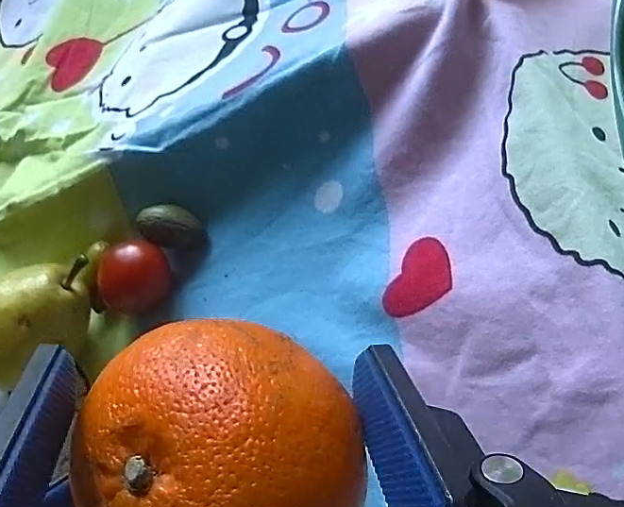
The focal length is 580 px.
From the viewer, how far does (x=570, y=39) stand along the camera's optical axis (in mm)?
183

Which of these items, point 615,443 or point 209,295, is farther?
point 209,295

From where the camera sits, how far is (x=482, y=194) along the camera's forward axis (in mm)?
175

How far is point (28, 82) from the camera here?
12.67 inches

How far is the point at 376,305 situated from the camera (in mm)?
194

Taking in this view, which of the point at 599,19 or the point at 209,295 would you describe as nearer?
the point at 599,19

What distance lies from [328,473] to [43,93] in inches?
12.15

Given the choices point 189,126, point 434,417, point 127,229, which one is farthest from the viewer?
point 127,229

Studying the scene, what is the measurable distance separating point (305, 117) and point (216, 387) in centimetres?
14.1

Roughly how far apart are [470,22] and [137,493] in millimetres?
174

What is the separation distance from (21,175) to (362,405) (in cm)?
25.7

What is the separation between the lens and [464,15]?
18.4cm

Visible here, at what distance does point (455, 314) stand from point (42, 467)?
124 millimetres

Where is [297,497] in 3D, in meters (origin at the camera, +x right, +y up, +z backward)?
(-0.001, -0.042, -0.096)

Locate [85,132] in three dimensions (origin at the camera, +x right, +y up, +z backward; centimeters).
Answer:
(-11.6, 6.2, -28.1)

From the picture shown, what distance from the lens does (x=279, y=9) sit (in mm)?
255

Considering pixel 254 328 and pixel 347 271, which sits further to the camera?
pixel 347 271

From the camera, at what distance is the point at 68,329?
0.732 ft

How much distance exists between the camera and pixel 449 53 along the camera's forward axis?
187 millimetres

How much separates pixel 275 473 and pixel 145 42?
9.87 inches

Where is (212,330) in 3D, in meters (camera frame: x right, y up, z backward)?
(-0.019, -0.015, -0.112)

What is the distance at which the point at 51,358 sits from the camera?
101 mm

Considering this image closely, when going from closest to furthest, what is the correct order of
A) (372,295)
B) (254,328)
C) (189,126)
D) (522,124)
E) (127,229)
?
(254,328) < (522,124) < (372,295) < (189,126) < (127,229)
